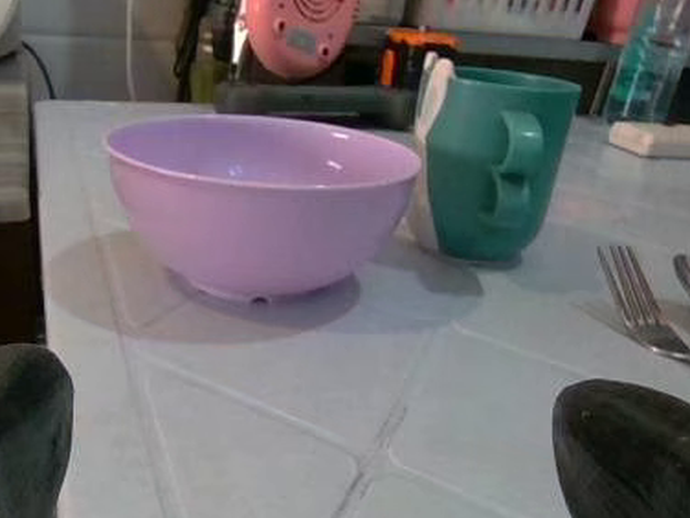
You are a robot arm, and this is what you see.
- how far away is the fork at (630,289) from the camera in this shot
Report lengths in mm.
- I'd estimate 359 millimeters.
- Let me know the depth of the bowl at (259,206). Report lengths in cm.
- About 28.2 centimeters.
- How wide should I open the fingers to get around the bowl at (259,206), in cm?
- It's about 12.1 centimeters across.
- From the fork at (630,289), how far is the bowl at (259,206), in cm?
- Roughly 19.7 centimeters in a straight line.
